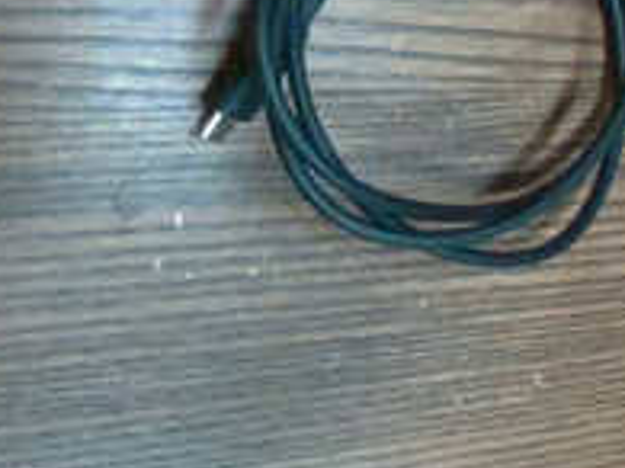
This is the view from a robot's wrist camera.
### How far away does the spot at pixel (277, 248) sit from the point where this was shot? Report lengths in cm. Round it. Reply in plain English.
It's 24 centimeters away.

### What's the distance to the spot at pixel (594, 392) from the camera position? Report lengths in cm. Round it. Reply in plain English.
Roughly 26 centimeters.

### Quick one: depth of the spot at pixel (370, 402)? Report lengths in cm. Round it. Reply in plain English.
Depth: 25 centimeters.

### Where along the depth axis is the spot at pixel (8, 421), counting from the camera? Report lengths in cm. Round it. Reply in plain English.
Approximately 23 centimeters.

